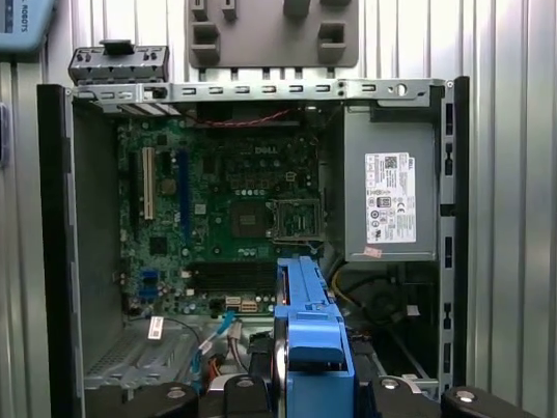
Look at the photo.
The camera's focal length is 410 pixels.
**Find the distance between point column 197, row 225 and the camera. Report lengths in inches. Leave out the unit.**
19.6

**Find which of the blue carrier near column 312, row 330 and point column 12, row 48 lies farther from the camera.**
point column 12, row 48

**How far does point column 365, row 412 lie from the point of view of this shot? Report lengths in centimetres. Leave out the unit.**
11.5

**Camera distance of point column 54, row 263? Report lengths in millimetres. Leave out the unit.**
344

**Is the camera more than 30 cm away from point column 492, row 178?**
Yes.

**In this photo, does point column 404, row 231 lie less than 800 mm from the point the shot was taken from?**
Yes.

